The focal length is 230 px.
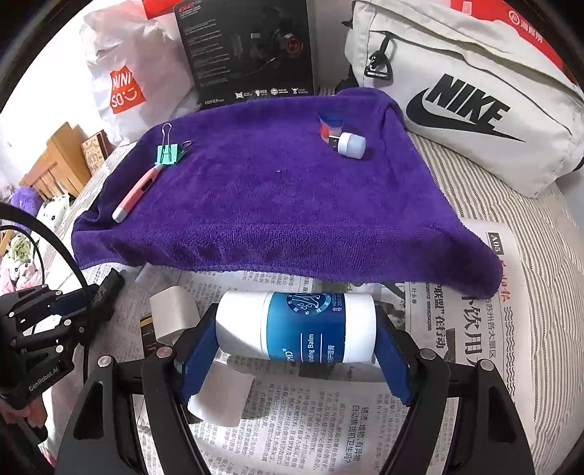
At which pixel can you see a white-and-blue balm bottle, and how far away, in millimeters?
[296,331], 93 millimeters

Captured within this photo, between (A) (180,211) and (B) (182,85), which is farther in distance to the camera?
(B) (182,85)

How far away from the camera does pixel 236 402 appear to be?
90 millimetres

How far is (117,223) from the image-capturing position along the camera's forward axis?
0.19 metres

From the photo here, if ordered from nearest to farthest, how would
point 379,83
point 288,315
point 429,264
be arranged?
1. point 288,315
2. point 429,264
3. point 379,83

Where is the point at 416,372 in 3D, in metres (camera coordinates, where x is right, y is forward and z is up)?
(0.042, 0.062, -0.044)

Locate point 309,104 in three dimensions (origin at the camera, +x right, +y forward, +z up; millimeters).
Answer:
(15, 228, 171)

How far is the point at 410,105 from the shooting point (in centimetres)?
19.5

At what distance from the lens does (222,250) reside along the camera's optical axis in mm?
129

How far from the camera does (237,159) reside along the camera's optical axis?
0.710 ft

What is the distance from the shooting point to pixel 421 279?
127 mm

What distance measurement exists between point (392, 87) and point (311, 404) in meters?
0.30

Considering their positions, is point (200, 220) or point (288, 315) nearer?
point (288, 315)

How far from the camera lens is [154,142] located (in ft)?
0.82

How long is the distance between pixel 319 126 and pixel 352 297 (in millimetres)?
210

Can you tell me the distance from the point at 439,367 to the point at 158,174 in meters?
0.30

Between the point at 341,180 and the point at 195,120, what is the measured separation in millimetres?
221

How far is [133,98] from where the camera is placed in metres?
0.23
